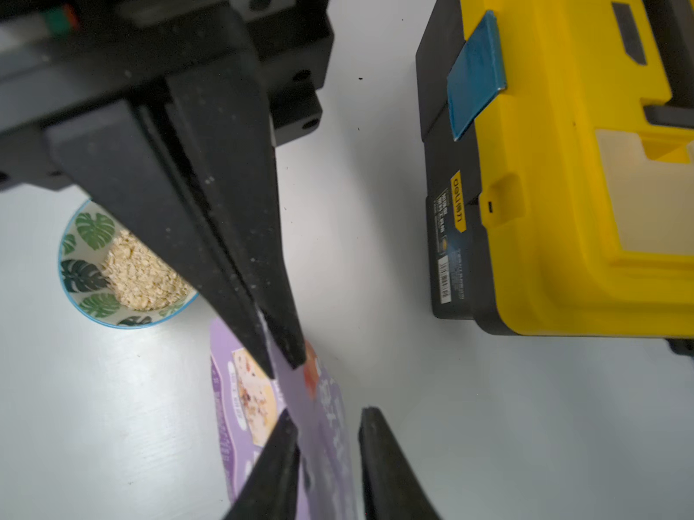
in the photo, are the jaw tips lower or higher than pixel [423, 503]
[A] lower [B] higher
B
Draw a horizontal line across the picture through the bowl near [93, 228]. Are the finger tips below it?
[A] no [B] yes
B
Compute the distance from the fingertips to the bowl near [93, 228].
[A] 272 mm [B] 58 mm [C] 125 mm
A
